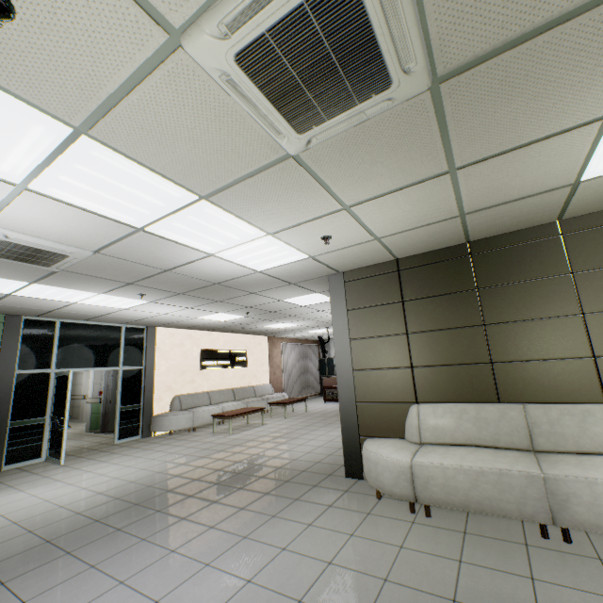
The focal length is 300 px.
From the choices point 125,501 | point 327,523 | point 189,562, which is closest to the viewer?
point 189,562

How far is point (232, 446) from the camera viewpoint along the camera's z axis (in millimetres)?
7145

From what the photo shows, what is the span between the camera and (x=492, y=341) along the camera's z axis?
13.0 ft

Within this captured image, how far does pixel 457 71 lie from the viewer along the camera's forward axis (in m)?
1.73

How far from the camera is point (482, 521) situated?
3.18 meters

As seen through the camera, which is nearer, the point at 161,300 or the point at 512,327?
the point at 512,327

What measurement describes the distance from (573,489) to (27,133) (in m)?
5.13

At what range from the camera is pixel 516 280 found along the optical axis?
12.9 feet

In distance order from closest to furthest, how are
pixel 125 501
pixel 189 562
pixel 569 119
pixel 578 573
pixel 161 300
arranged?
pixel 569 119 < pixel 578 573 < pixel 189 562 < pixel 125 501 < pixel 161 300

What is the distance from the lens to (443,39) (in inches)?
60.6

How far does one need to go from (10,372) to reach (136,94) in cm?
785

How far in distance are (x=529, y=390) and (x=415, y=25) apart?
3979mm

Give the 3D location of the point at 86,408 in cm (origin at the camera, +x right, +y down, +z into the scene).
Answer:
(-947, 471, 1327)

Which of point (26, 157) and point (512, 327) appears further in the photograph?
point (512, 327)

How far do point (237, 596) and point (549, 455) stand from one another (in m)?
3.32

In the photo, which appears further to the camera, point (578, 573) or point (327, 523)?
point (327, 523)

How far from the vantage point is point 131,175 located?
2.42m

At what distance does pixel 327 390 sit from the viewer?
1438 cm

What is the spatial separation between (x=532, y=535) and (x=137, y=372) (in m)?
9.44

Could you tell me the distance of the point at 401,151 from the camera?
234 centimetres

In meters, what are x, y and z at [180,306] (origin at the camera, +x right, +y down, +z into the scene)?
(-2.87, 0.12, 7.14)

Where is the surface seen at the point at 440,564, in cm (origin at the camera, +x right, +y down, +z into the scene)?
(118, 223, 256)

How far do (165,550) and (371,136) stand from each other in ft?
13.9
